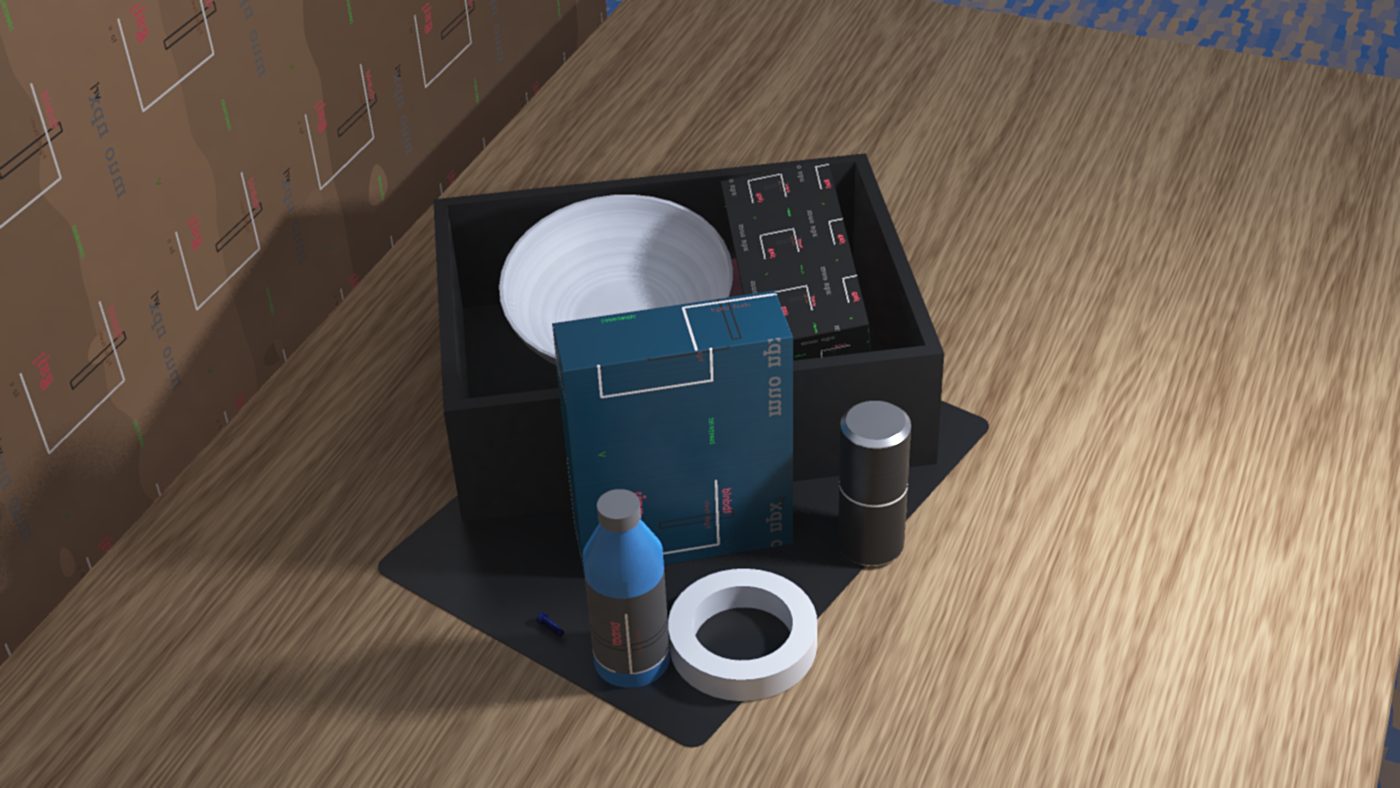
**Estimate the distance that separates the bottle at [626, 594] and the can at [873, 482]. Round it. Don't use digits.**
Twenty-two centimetres.

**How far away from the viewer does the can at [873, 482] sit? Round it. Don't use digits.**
One hundred thirty-six centimetres.

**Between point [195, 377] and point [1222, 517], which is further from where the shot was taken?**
Point [195, 377].

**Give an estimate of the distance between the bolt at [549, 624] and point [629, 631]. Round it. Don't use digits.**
Ten centimetres.

